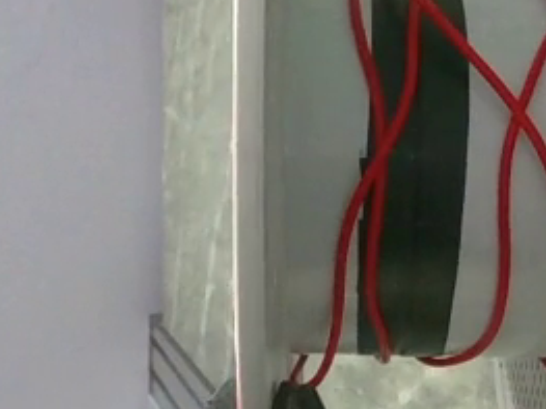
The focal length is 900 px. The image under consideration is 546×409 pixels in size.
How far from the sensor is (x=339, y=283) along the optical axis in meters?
0.15

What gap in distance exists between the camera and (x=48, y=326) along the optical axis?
2.455ft

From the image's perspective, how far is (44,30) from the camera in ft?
2.34

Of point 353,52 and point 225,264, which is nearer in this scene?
point 353,52

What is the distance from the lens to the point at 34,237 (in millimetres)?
733

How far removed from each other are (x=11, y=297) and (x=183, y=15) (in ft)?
0.88

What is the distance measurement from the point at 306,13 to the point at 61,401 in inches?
26.30

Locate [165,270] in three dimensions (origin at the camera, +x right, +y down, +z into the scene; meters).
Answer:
(-0.089, 0.056, 0.748)

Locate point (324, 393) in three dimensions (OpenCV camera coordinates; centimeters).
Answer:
(2.6, 9.3, 43.7)

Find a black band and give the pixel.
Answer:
(420, 171)

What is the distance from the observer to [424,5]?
15.4cm

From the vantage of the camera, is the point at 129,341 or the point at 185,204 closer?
the point at 185,204

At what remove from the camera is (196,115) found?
640 mm

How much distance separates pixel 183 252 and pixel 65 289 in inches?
4.95

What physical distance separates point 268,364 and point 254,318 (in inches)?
0.48

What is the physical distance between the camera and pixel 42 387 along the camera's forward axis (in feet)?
2.47

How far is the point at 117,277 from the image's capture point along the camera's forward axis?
761 millimetres
